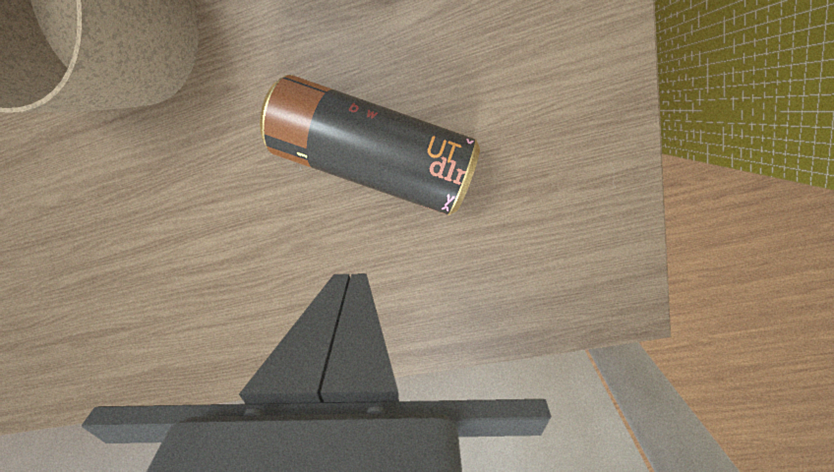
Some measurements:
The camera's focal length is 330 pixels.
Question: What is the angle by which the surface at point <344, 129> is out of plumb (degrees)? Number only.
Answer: 70

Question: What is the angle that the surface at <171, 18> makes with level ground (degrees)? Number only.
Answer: 86

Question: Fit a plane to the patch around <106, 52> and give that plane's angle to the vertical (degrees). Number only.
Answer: 1

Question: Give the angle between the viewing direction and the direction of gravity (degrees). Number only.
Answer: 22

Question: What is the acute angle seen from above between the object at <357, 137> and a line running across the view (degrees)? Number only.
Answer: 18

